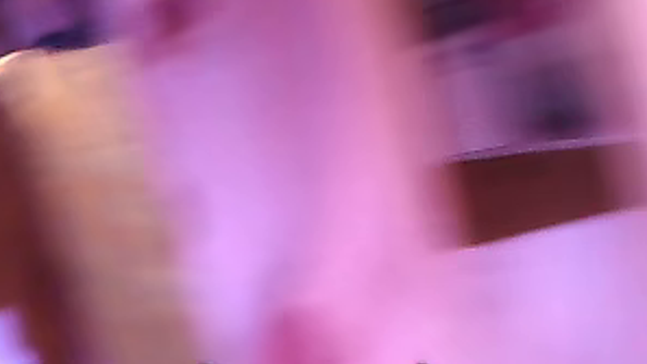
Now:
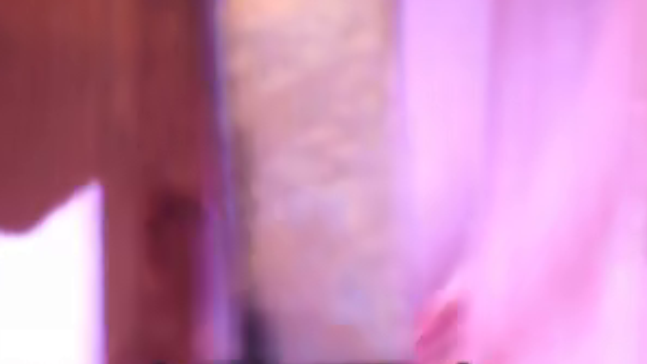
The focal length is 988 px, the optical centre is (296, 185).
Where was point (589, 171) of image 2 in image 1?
[396, 186]
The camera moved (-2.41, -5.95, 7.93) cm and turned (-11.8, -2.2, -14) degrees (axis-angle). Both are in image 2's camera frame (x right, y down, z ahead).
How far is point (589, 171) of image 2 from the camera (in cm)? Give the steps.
Match in image 1: (396, 186)
Lens distortion: small
With the camera's turn undone = (396, 186) rotated by (11.8, 2.2, 14) degrees = (458, 11)
Disparity in y = 11 - 171 = -160 px
Pixels from centre = 11 - 185 = -174 px
Depth = (focal length · move down - pixels from centre · move ahead) / disparity = (988 · (-5.95) - (-174) · 7.93) / (-160) = (-5878.6 - (-1379.82)) / (-160) = -4498.78 / (-160) = 28.1 cm
